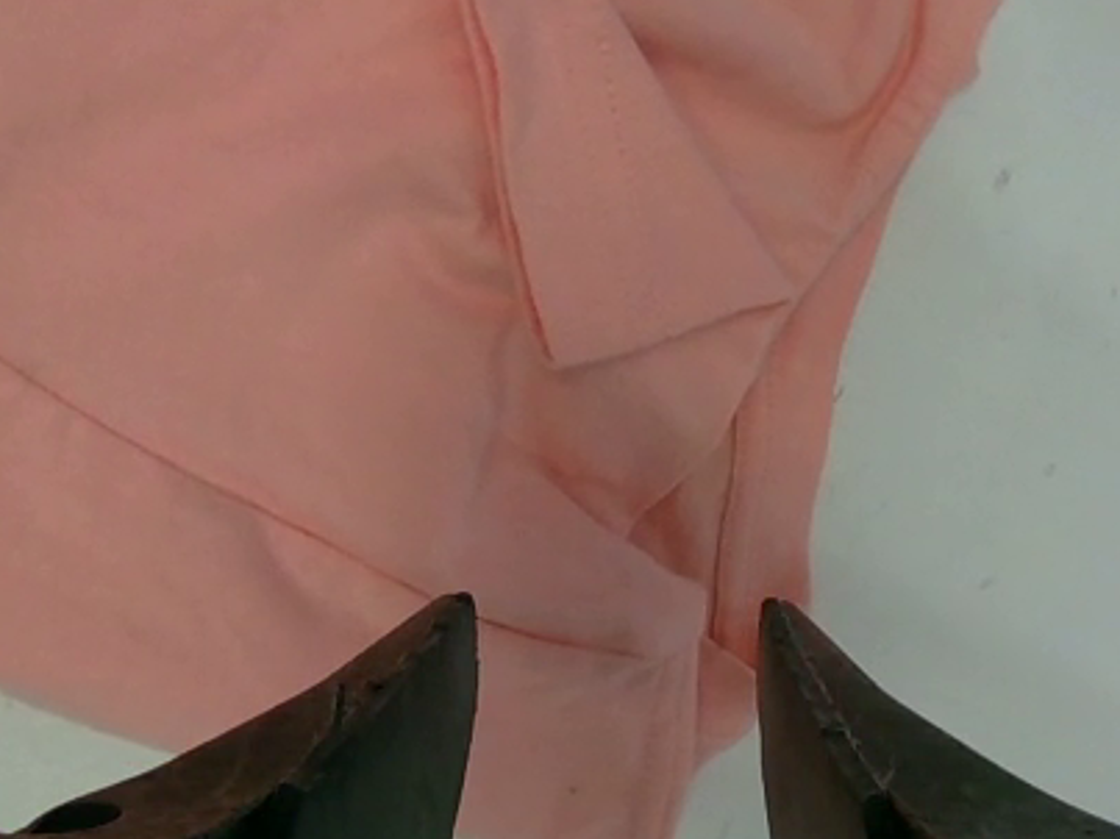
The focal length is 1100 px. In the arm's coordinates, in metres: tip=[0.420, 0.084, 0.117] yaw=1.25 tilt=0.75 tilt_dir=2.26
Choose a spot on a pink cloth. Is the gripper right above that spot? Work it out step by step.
Pink cloth: at (287, 231)
Where the gripper would land: (438, 476)
Offset right in the image ≈ -0.026 m
Offset up in the image ≈ 0.050 m
Image right, in the arm's axes = (cos(yaw), sin(yaw)) = (cos(1.25), sin(1.25)) = (0.315, 0.949)
Image up, in the arm's axes = (-sin(yaw), cos(yaw)) = (-0.949, 0.315)
Move = offset right × image right + offset up × image up = -0.026 × (0.315, 0.949) + 0.050 × (-0.949, 0.315) = (-0.056, -0.009) m
Target = tip + move = (0.420, 0.084) + (-0.056, -0.009) = (0.364, 0.075) m
Distance to move = √((-0.056)² + (-0.009)²) = 0.057 m
Lined up (within 0.02 m)? 0.057 ≥ 0.02, so no
